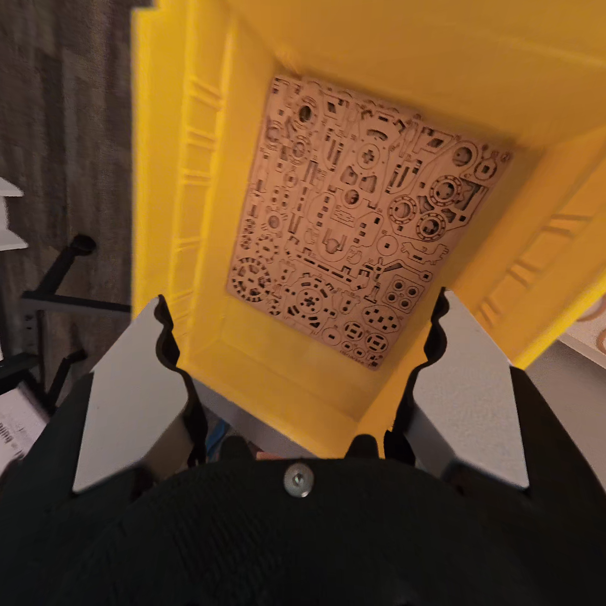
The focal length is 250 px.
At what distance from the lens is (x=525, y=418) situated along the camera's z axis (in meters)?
0.065

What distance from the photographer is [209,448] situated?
587mm

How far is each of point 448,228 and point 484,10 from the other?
10.9 centimetres

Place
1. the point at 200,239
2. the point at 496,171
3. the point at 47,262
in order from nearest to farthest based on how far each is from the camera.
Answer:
the point at 496,171 < the point at 200,239 < the point at 47,262

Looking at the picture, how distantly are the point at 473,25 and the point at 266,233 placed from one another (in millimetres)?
167

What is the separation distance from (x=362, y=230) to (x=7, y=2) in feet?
6.762

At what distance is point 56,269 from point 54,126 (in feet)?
2.355

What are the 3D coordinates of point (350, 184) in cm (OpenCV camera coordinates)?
(3.5, -8.7, 18.6)

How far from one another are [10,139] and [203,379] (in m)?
2.147

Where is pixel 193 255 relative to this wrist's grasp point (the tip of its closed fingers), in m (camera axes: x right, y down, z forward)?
(-0.084, -0.024, 0.045)

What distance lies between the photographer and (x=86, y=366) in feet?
6.014

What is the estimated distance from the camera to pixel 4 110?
4.431 feet

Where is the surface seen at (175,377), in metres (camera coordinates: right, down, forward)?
(-0.038, 0.023, 0.076)

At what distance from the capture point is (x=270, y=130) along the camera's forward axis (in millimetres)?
193

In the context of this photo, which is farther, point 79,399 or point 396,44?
point 396,44

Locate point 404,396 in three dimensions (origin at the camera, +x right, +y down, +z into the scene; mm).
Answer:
(29, 27, 73)

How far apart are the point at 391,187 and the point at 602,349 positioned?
0.179 meters

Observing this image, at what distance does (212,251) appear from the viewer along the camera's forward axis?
0.709 ft

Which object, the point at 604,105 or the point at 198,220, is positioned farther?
the point at 198,220

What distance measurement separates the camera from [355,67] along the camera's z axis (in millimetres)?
145

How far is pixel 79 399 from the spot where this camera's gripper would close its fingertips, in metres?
0.110

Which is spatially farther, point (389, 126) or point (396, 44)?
point (389, 126)

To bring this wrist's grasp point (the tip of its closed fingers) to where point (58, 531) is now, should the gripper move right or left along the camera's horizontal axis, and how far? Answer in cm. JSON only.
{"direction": "left", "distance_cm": 4.3}

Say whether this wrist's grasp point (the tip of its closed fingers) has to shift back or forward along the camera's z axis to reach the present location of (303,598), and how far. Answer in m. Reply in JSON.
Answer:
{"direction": "back", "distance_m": 0.116}

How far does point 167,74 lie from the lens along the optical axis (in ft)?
0.413

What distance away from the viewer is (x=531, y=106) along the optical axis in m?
0.118

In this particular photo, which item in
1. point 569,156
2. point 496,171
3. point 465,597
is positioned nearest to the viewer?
point 465,597
